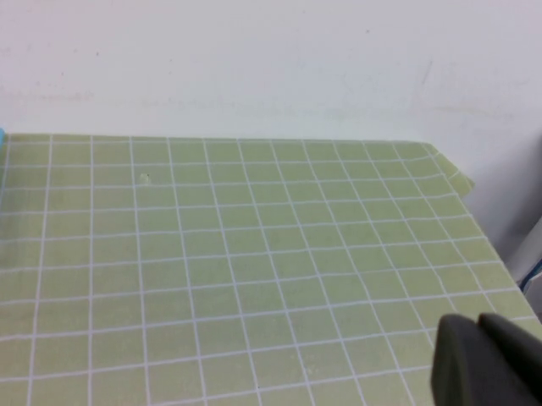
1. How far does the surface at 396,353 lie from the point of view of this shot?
About 51.4 cm
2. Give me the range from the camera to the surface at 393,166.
About 73.2 cm
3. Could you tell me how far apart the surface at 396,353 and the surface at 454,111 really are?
About 40.3 cm
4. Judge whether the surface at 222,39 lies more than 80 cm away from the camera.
No
